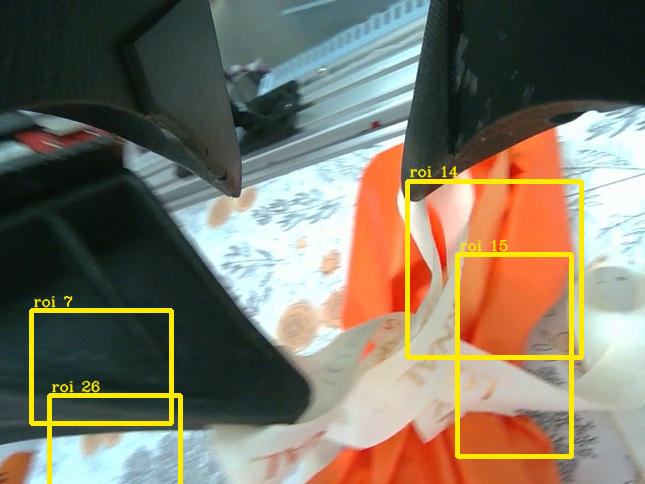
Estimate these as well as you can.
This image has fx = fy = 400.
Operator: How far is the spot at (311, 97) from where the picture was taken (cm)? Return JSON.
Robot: {"answer_cm": 40.5}
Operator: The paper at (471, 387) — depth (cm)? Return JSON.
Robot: {"answer_cm": 15.6}
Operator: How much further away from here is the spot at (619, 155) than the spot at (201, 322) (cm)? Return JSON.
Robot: {"answer_cm": 11.0}
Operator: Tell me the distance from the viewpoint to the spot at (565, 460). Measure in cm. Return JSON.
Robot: {"answer_cm": 17.7}
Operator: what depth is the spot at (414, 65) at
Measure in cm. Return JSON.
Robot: {"answer_cm": 33.4}
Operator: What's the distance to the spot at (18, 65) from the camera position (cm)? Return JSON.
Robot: {"answer_cm": 4.4}
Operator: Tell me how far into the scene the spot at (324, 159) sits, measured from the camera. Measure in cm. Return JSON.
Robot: {"answer_cm": 35.5}
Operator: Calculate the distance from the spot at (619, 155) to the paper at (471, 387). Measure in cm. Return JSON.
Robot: {"answer_cm": 15.6}
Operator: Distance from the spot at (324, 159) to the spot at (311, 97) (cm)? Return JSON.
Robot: {"answer_cm": 9.0}
